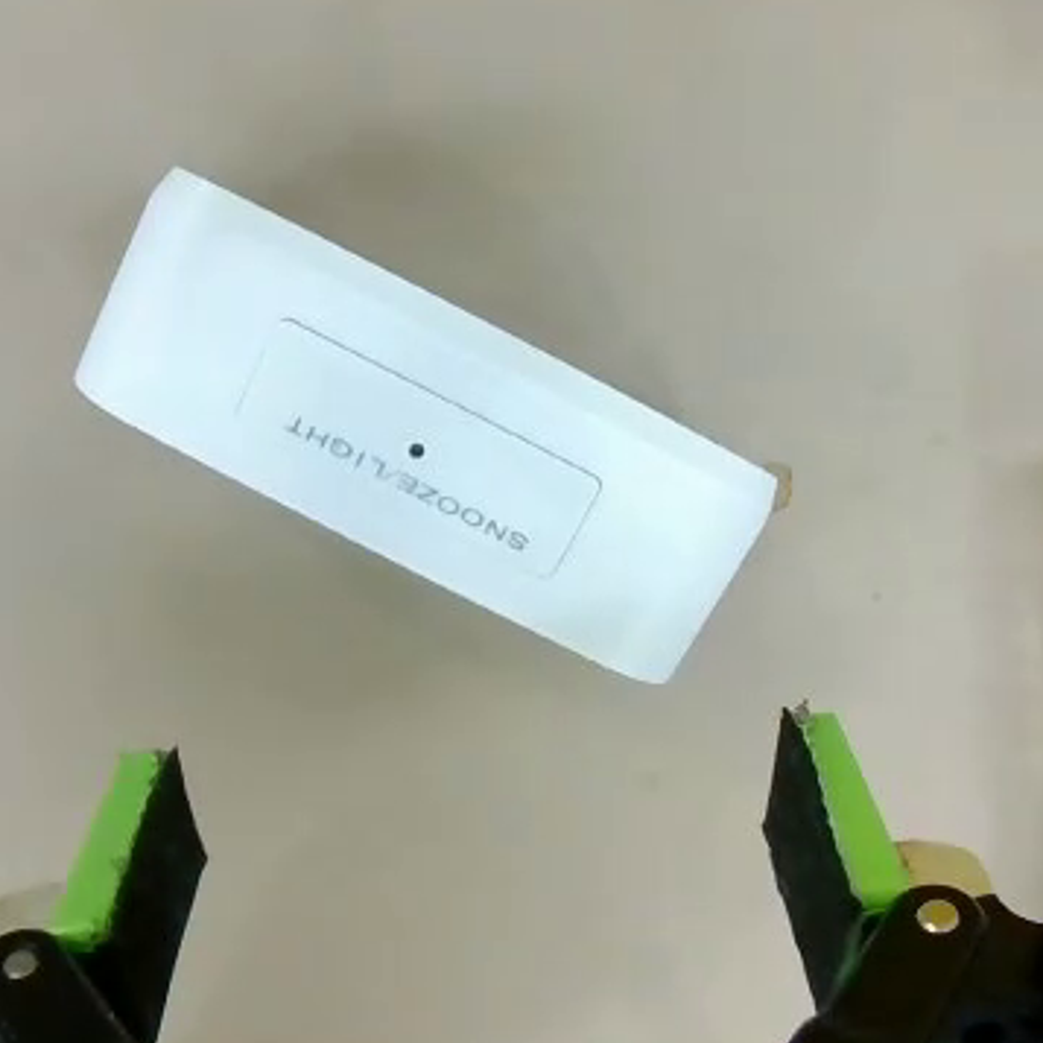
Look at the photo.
Query: Length of the white box at (425, 430) (longest side) in centimetres? Roughly is fine. Don't use digits.
Result: thirteen centimetres
Query: Determine whether the white box at (425, 430) is narrower than 3 centimetres. (yes/no)
Result: no
Query: Estimate depth: the white box at (425, 430). In centimetres, please. Roughly is fine. Don't use digits.
Result: nineteen centimetres
